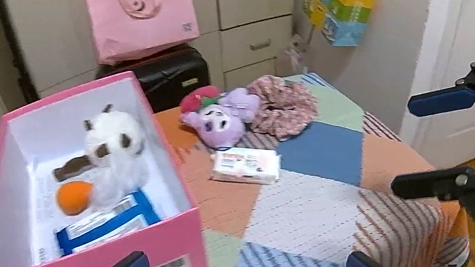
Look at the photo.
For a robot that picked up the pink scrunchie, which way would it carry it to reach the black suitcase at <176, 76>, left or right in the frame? Left.
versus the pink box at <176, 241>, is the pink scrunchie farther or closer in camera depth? Farther.
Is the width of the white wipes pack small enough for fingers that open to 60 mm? Yep.
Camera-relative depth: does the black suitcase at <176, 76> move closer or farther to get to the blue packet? Closer.
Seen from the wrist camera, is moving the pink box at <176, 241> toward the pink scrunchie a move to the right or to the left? Right.
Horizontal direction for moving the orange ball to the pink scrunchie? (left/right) Right.
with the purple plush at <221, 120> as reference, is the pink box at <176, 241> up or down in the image Down.
